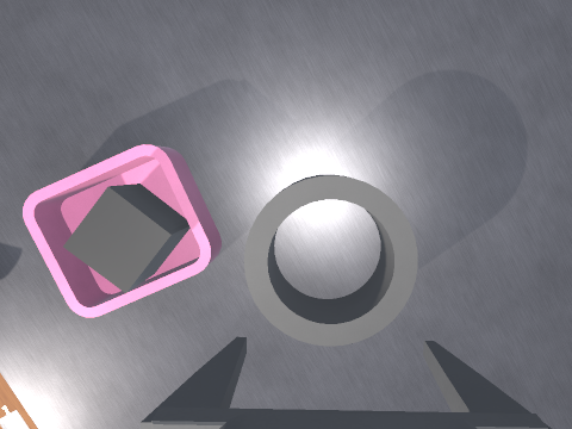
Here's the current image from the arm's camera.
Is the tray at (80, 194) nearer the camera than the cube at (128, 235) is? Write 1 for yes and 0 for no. 0
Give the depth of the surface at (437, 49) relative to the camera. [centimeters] In this image, the depth of the surface at (437, 49) is roughly 27.1 centimeters.
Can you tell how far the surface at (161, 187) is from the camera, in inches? Measured from the camera, the surface at (161, 187) is 11.4 inches away.
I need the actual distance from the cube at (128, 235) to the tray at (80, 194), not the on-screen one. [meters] The vector from the cube at (128, 235) to the tray at (80, 194) has a length of 0.072 meters.
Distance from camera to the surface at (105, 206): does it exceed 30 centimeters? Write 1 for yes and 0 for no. 0
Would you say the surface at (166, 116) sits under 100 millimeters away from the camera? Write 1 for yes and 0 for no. 0
